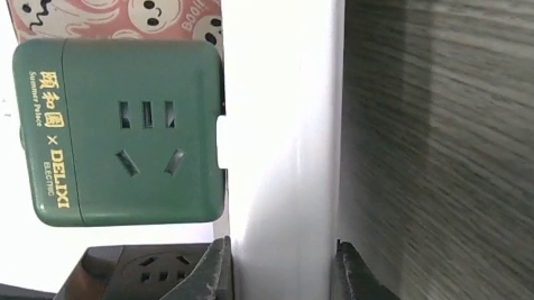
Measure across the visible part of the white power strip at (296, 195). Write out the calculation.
Real size ≈ 2.8 cm
Edge pixels: (229, 195), (338, 195)
Apparent size = 338 − 229 = 109 px
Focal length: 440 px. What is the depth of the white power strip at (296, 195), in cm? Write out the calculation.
Distance from the camera = focal length × real size ÷ apparent size = 440 × 2.8 ÷ 109 = 11.3 cm
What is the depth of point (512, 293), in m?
0.11
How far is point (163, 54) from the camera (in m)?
0.14
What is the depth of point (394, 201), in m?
0.15
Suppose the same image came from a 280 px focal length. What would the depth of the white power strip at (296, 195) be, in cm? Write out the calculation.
Distance from the camera = focal length × real size ÷ apparent size = 280 × 2.8 ÷ 109 = 7.2 cm
